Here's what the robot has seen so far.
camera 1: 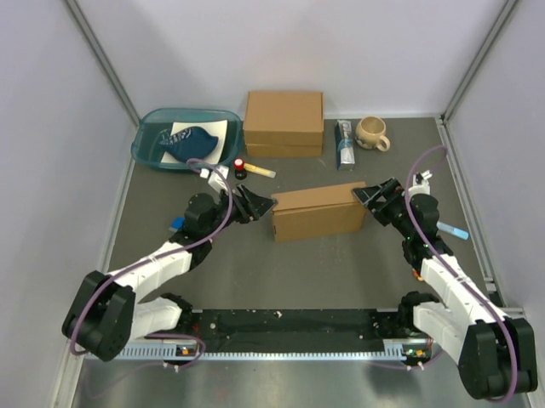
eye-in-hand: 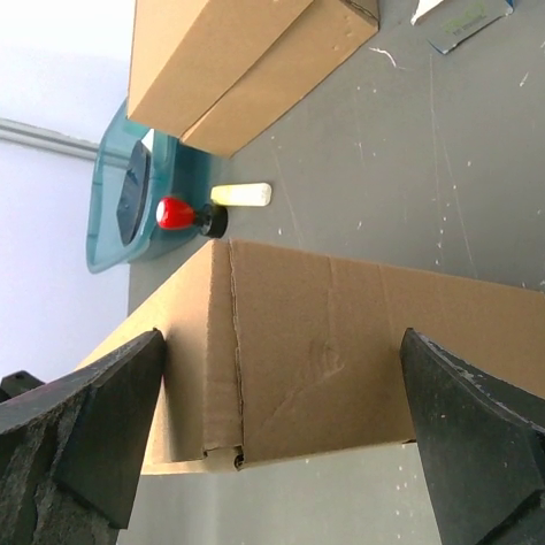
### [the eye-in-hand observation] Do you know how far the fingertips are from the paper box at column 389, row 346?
The paper box at column 389, row 346 sits 3.5 centimetres from the gripper's fingertips.

